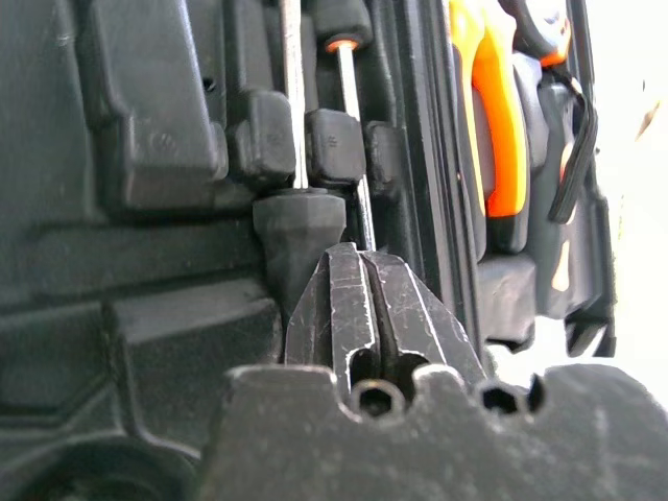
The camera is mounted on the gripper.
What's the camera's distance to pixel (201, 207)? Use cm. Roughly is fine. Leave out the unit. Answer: 10
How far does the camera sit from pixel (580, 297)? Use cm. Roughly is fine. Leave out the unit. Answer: 21
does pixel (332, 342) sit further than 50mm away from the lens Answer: Yes
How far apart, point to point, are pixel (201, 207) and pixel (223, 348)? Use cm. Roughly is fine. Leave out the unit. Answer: 3
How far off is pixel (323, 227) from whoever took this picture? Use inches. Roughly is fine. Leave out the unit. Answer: 4
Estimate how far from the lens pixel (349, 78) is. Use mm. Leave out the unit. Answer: 126
